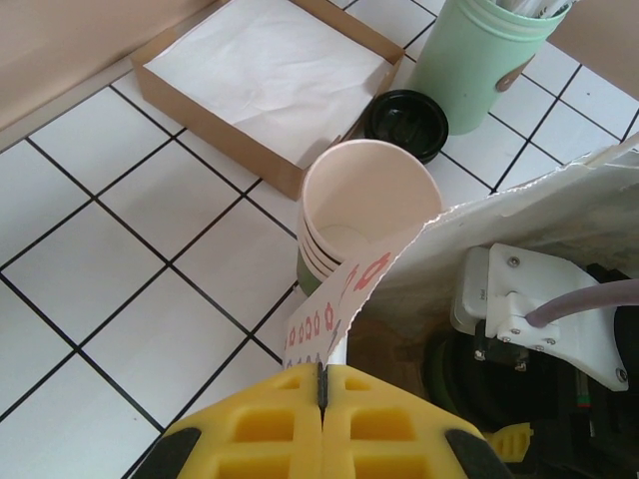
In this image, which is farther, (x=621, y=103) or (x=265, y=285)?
(x=621, y=103)

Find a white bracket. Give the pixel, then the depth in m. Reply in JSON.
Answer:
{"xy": [518, 299], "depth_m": 0.172}

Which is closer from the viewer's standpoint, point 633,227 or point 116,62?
point 633,227

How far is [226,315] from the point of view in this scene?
351mm

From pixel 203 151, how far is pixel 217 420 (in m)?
0.382

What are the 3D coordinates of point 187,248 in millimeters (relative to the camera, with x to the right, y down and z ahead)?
(-122, 7, 369)

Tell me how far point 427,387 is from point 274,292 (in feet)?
0.508

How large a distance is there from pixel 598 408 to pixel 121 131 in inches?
17.54

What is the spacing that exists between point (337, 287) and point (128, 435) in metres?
0.259

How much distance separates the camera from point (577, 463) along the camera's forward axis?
0.176 metres

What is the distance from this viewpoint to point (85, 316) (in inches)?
13.09

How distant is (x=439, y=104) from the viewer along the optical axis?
1.453 feet

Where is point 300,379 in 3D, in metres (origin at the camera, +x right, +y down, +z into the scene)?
(-0.004, 0.029, 0.083)

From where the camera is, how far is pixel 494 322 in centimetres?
17.6

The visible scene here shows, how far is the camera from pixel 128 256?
14.08 inches

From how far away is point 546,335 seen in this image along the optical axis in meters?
0.162

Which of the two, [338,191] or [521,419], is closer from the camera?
[521,419]

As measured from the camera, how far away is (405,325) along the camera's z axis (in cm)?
32.9
